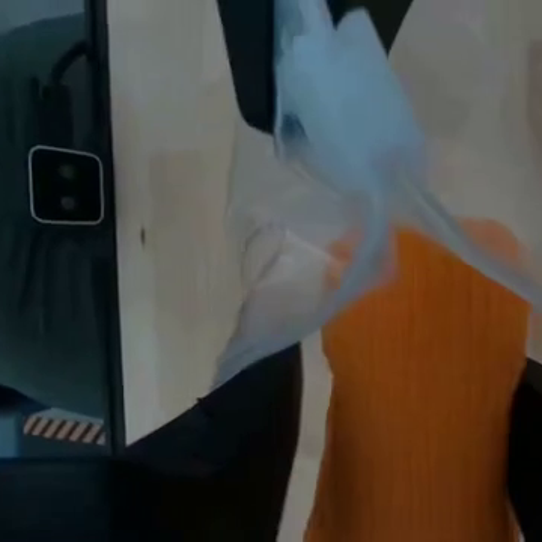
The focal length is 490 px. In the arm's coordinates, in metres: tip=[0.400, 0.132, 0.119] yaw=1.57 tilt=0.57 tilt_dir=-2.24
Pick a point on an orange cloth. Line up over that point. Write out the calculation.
Orange cloth: at (419, 362)
Spot straight below the gripper: (391, 355)
Error right in the picture ≈ 0.013 m
Error up in the picture ≈ 0.004 m
Picture right, in the arm's axes = (cos(yaw), sin(yaw)) = (cos(1.57), sin(1.57)) = (0.001, 1.000)
Picture up, in the arm's axes = (-sin(yaw), cos(yaw)) = (-1.000, 0.001)
Move = error right × picture right + error up × picture up = 0.013 × (0.001, 1.000) + 0.004 × (-1.000, 0.001) = (-0.004, 0.013) m
Goal = tip + move = (0.400, 0.132) + (-0.004, 0.013) = (0.396, 0.145) m
Length of the move = √((-0.004)² + 0.013²) = 0.014 m
Lined up to begin with (within 0.02 m)? 0.014 < 0.02, so yes
